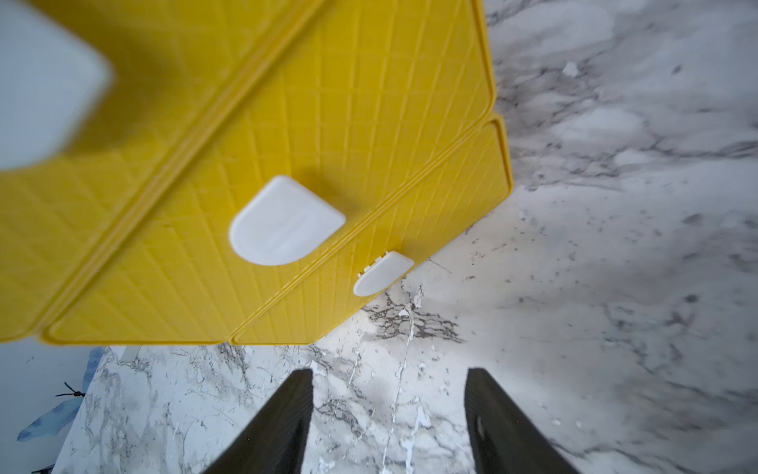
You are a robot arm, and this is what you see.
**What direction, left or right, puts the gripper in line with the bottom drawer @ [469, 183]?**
My answer: right.

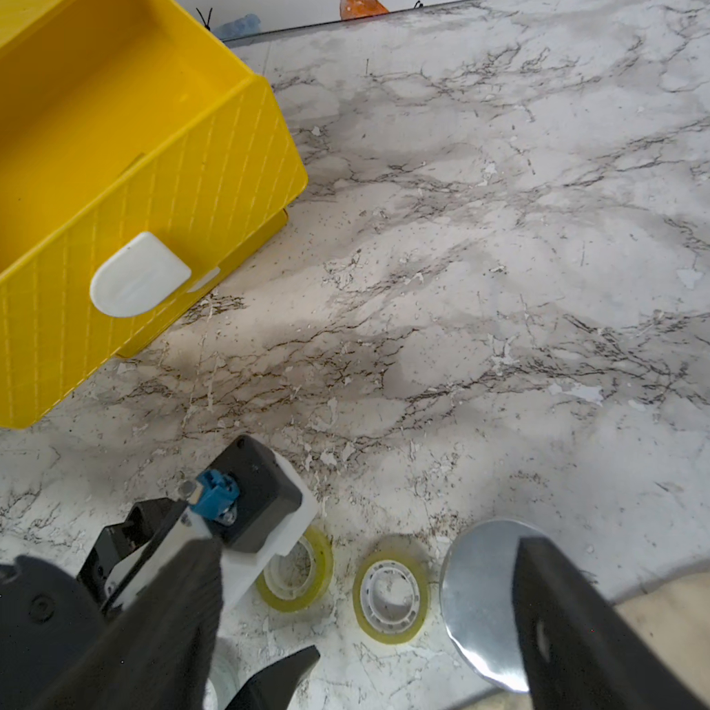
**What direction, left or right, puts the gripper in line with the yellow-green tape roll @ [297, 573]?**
My answer: left.

